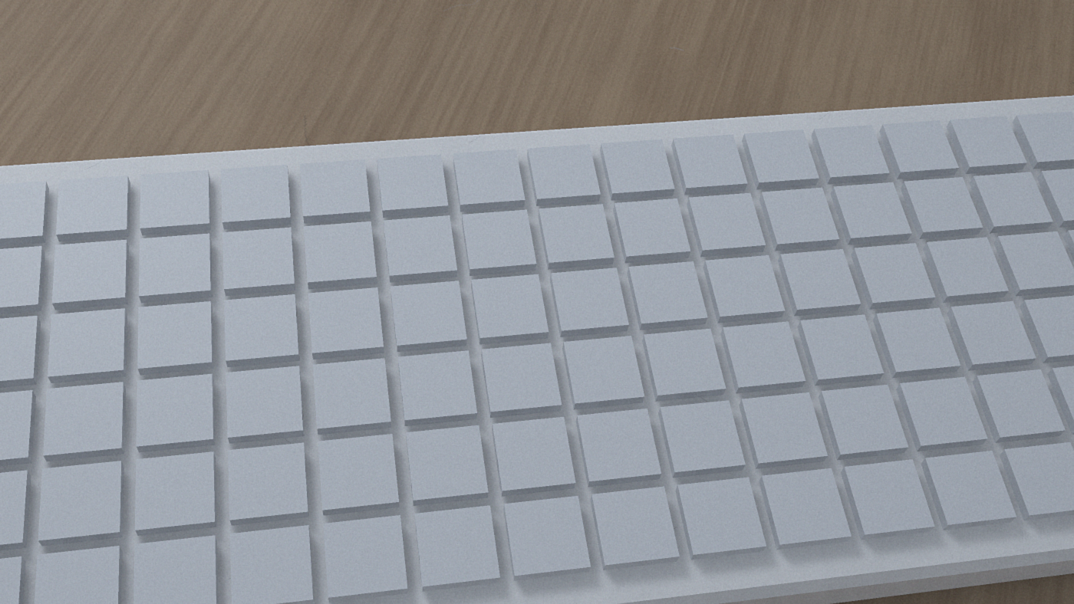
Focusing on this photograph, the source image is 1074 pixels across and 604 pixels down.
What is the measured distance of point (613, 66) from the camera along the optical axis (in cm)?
36.0

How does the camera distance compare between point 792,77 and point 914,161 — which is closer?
point 914,161

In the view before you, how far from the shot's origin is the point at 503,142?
1.063 feet

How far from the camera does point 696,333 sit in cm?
29.5

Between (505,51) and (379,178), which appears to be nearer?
(379,178)

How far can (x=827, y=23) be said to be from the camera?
0.38 meters

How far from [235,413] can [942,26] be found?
9.43 inches

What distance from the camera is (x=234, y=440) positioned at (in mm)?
273

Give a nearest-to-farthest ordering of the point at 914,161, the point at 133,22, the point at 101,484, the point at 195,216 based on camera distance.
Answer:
the point at 101,484 → the point at 195,216 → the point at 914,161 → the point at 133,22

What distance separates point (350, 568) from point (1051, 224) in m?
0.20

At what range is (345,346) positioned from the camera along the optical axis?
0.936 ft

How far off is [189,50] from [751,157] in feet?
0.52

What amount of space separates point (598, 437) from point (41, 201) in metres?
0.14

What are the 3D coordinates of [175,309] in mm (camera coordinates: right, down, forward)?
(-82, 2, 287)

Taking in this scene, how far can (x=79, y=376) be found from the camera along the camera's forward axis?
0.28m

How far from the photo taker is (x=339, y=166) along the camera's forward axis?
312 millimetres

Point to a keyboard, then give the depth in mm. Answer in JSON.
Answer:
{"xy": [547, 365], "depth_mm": 287}

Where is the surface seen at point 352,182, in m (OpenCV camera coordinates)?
(-0.045, -0.029, 0.310)
